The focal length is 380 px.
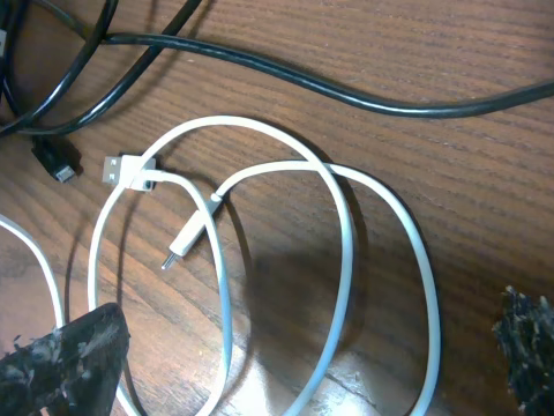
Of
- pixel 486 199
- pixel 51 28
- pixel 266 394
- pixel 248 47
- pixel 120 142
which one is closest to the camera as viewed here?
pixel 486 199

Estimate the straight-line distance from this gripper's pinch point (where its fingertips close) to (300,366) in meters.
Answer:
0.03

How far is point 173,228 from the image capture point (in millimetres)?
148

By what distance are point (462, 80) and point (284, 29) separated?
6.7cm

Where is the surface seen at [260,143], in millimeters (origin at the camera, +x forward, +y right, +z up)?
(136, -6, 23)

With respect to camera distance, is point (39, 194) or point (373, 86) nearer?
point (373, 86)

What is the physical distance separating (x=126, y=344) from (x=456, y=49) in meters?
0.13

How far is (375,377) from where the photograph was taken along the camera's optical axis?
106 mm

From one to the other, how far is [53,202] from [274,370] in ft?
0.43

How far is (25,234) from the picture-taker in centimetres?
18.6

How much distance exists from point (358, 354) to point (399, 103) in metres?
0.08

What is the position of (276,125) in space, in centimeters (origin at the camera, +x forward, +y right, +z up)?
(13.4, 0.0, 2.9)

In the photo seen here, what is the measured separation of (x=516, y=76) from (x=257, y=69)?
0.08 m

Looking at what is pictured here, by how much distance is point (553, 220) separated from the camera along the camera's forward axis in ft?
0.30

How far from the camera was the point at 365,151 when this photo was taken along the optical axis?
0.12 m

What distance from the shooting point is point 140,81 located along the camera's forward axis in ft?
0.55

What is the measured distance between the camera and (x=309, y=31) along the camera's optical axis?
134mm

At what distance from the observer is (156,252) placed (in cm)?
15.0

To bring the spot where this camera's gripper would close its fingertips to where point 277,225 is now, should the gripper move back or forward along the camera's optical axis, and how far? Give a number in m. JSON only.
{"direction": "forward", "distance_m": 0.033}

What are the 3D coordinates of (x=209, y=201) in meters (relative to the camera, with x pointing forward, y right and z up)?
(0.139, -0.024, 0.002)

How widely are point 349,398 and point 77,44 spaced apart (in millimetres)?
202

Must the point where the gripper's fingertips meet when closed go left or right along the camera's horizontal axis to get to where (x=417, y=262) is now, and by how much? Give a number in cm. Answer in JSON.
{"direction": "right", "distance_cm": 3.4}

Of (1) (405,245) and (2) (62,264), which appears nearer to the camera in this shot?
(1) (405,245)

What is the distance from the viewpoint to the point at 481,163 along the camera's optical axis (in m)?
0.10

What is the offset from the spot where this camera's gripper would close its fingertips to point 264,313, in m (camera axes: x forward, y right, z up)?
(0.031, -0.011, -0.001)

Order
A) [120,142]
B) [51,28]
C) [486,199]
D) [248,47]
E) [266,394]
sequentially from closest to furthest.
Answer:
[486,199] < [266,394] < [248,47] < [120,142] < [51,28]

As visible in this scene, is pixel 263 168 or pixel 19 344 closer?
pixel 263 168
